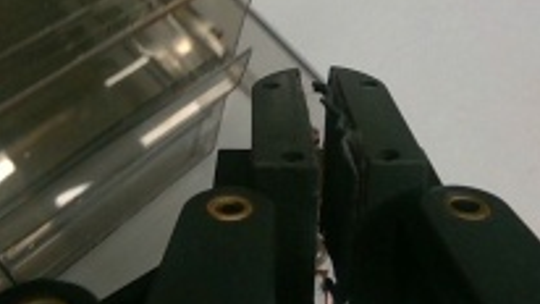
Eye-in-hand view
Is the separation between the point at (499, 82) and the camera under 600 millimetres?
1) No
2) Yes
2
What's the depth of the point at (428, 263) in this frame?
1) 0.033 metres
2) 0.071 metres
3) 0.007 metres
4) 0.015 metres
2
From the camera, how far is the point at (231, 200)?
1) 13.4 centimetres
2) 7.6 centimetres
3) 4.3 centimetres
2
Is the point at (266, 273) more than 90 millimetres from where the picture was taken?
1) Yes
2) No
2
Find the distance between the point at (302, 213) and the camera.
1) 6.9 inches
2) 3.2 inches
2
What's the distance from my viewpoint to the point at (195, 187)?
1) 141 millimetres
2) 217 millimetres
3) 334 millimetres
2
